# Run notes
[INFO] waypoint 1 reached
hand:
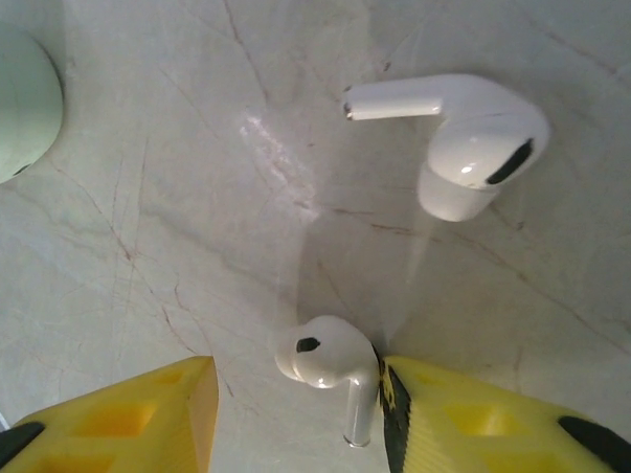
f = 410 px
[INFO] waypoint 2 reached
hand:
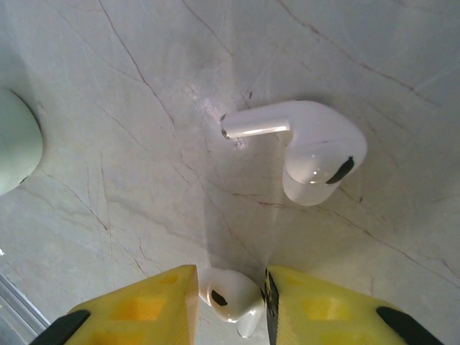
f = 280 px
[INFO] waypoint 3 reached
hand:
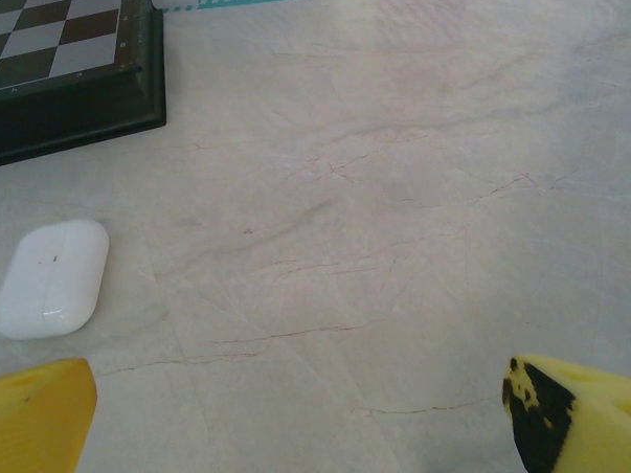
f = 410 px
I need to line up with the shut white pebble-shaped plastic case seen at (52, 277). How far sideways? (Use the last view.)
Probably 10.7 cm to the left.

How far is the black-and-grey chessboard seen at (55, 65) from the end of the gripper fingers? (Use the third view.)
I'd put it at 26.2 cm.

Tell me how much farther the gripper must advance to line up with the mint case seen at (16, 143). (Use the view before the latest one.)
About 3.1 cm along the axis.

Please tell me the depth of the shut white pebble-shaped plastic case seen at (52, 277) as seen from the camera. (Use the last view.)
It's roughly 18.0 cm from the lens.

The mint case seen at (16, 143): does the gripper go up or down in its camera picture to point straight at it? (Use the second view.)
Up, in the camera frame.

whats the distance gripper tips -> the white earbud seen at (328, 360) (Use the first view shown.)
Around 1.2 cm, I'd say.

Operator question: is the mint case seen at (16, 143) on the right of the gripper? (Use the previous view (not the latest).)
no

